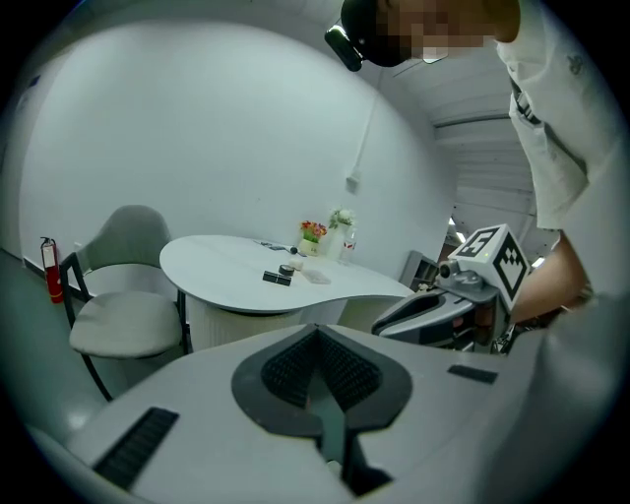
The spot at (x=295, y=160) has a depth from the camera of 30.8 in.
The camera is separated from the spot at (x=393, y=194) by 45.6 in.
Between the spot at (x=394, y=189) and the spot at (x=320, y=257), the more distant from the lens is the spot at (x=394, y=189).
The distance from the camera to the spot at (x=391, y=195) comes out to 45.3 in.
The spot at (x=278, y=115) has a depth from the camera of 26.2 in.
